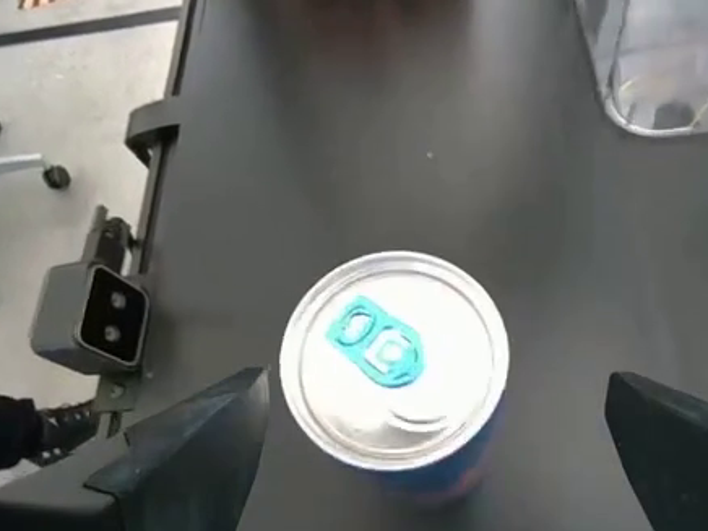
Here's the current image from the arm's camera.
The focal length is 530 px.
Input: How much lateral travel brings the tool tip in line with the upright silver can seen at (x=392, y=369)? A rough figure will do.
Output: left: 1 centimeter
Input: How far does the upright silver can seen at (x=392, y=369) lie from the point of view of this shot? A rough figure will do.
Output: 12 centimeters
